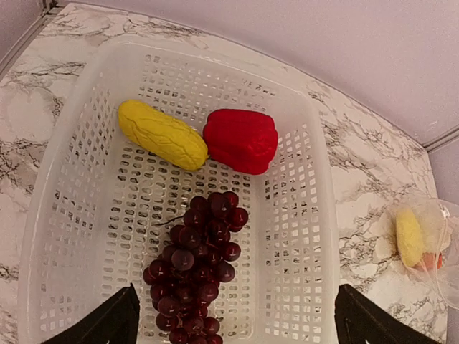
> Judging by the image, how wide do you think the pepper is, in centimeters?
About 8.9 cm.
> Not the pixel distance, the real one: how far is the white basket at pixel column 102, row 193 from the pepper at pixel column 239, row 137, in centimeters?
About 17.0 cm.
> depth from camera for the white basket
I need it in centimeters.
About 24.6 cm.
